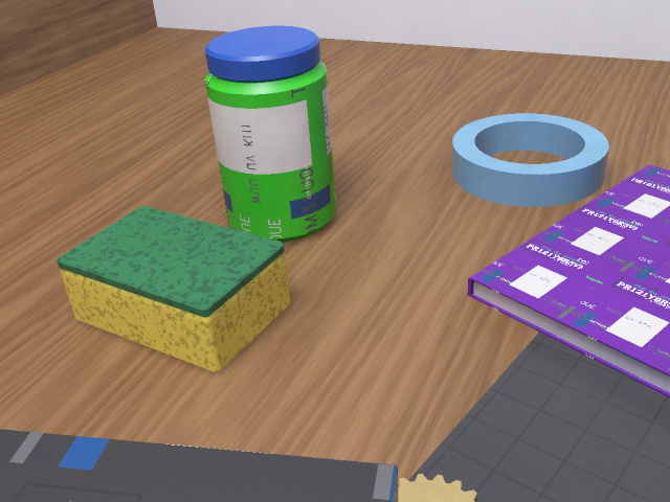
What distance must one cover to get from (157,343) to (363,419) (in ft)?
0.385

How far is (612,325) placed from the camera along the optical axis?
35.5 cm

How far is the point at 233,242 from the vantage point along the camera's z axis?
15.42 inches

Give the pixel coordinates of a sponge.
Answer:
(178,284)

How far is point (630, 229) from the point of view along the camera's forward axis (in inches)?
16.92

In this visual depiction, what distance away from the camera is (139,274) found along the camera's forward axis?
370mm

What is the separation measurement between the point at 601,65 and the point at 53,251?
539mm

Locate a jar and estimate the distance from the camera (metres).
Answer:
(272, 131), 0.423 metres

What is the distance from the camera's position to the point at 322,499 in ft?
0.645

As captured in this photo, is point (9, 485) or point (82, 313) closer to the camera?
point (9, 485)

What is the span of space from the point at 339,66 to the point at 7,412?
0.526 meters

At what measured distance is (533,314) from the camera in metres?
0.376

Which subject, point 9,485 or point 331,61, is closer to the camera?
point 9,485

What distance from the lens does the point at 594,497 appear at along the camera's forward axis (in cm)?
28.6

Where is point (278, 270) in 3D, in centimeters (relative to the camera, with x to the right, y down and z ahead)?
(-3.0, 1.0, 38.9)

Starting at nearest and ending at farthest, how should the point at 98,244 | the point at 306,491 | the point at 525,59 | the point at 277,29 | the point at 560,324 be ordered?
the point at 306,491, the point at 560,324, the point at 98,244, the point at 277,29, the point at 525,59

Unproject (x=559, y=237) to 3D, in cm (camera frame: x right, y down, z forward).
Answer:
(13.1, -0.8, 42.7)

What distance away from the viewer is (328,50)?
821 millimetres

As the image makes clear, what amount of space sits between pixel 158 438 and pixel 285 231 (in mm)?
169
